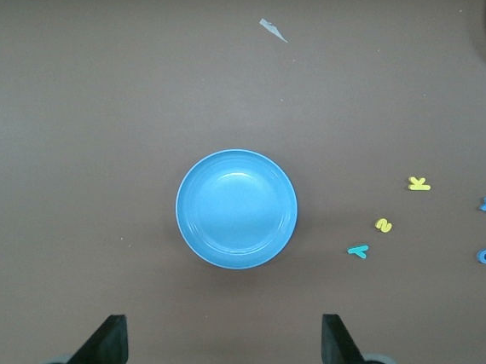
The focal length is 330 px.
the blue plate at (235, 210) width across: 19.9 cm
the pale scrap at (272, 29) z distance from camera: 52.5 cm
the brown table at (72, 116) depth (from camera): 55.0 cm
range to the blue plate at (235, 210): 55.6 cm
